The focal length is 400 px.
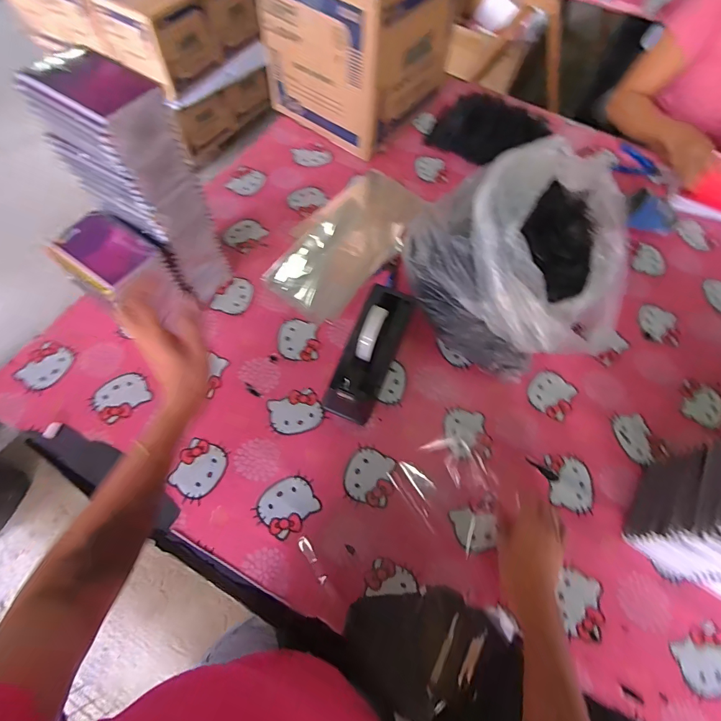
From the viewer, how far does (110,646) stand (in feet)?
4.182

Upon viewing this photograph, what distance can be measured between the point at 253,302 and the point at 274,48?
1.852 ft

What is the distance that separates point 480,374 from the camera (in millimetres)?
688

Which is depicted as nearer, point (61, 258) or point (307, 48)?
point (61, 258)

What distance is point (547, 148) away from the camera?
0.642 metres

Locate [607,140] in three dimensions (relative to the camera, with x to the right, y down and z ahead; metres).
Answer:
(0.632, -0.563, 1.015)

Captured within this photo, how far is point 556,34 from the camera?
5.702 ft

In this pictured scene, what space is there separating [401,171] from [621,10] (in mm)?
1432

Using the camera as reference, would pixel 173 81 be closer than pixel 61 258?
No

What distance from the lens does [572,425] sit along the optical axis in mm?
659

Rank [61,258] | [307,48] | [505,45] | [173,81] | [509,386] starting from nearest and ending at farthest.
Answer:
[61,258] < [509,386] < [307,48] < [173,81] < [505,45]

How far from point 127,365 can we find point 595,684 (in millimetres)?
813

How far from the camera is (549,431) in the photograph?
0.655 meters

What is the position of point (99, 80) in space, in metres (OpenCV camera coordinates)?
(-0.299, -0.320, 0.454)

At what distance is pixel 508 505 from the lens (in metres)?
0.587

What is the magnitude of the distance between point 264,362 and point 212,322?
0.405 ft

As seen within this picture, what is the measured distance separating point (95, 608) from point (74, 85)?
555 mm

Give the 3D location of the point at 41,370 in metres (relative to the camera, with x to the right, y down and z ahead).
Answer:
(-0.528, 0.017, 0.659)

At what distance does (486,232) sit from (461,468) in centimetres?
35.0

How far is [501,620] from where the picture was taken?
538 mm

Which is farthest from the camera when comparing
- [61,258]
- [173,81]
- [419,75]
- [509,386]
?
[173,81]

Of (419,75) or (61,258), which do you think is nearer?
(61,258)

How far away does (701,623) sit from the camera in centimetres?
54.8
